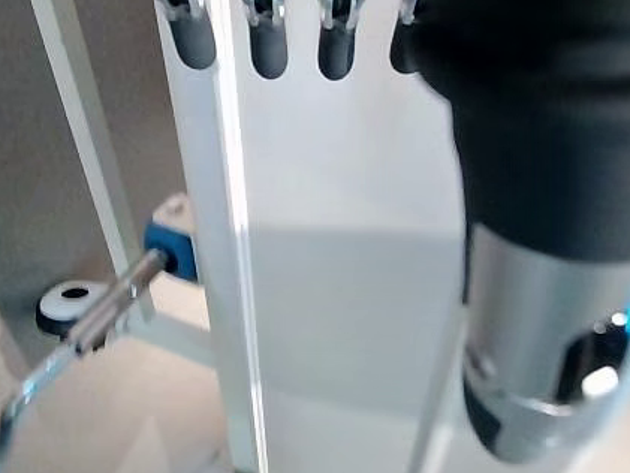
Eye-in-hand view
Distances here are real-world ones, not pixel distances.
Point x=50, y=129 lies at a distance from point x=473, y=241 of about 66 cm.
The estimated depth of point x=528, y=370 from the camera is 8 cm.
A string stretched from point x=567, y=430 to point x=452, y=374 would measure 16 cm.
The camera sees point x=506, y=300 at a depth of 7 cm.
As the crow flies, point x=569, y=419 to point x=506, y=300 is 3 cm.
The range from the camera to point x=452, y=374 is 24 cm.
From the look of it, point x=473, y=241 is 7 cm from the camera.
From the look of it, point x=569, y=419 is 8 cm from the camera.
